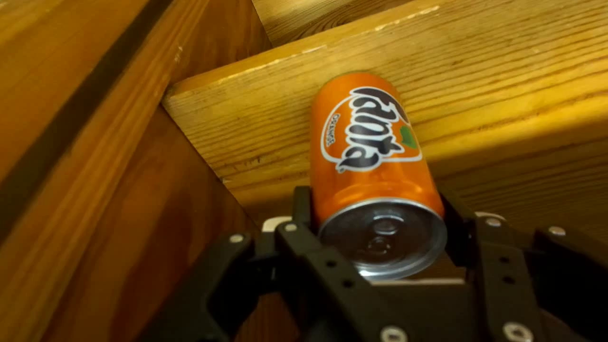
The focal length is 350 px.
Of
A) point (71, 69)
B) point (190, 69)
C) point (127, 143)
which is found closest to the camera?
point (71, 69)

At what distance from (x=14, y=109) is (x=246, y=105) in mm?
122

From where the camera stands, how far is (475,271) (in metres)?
0.099

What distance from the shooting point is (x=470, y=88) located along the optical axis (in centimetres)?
21.4

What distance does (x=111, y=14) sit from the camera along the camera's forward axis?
159 millimetres

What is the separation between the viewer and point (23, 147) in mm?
106

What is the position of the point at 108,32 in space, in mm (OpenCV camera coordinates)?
(-88, -62, 155)

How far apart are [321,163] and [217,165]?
0.105 m

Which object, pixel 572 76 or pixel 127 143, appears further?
pixel 572 76

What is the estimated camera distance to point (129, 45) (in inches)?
6.67

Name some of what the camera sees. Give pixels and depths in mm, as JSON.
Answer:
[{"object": "side panel", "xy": [151, 228], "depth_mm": 165}]

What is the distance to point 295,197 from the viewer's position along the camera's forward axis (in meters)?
0.150

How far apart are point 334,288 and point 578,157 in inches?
10.03

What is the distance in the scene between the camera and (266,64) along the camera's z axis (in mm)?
198

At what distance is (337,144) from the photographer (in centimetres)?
16.2

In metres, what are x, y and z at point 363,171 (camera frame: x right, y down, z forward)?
(0.024, 0.000, 0.144)

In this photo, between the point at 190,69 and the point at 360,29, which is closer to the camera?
the point at 360,29

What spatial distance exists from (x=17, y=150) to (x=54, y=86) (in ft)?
0.097
